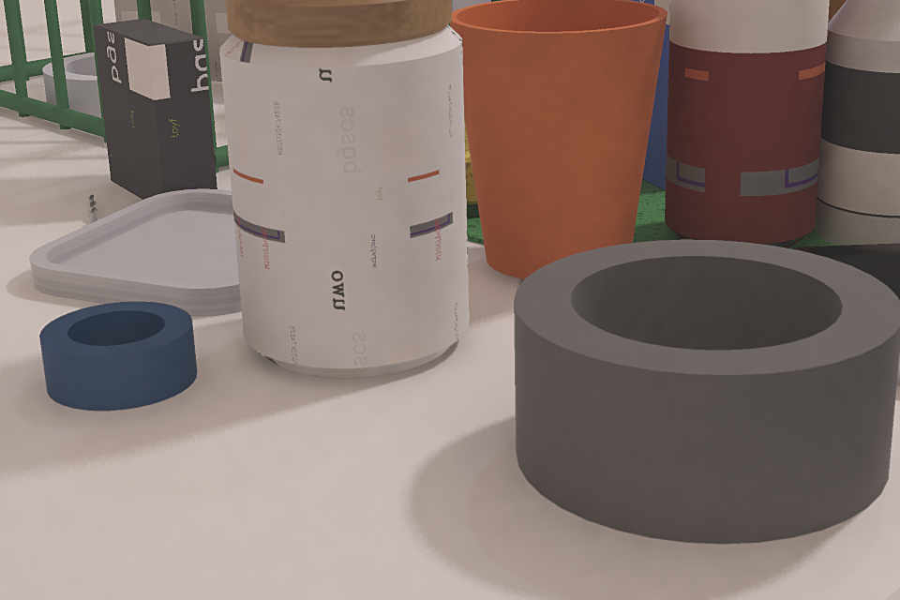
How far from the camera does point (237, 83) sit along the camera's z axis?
457 millimetres

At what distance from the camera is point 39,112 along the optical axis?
0.843 metres

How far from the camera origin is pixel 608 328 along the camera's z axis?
0.442 m

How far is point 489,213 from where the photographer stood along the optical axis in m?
0.562

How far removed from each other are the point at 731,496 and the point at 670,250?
103 mm

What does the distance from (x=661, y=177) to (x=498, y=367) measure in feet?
0.713

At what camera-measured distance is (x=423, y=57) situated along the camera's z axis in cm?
45.0

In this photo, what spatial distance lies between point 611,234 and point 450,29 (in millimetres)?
121

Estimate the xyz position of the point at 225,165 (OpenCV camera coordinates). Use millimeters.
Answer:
(-115, -69, 735)

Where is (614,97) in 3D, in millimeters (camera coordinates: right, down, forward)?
(61, -74, 528)

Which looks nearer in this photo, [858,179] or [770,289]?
[770,289]

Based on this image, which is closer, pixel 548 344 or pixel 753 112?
pixel 548 344

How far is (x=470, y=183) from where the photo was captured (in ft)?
2.076

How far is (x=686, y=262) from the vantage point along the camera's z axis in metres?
0.444

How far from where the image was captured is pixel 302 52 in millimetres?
443

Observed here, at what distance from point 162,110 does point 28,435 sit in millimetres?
241

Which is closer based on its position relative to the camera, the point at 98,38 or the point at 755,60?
the point at 755,60
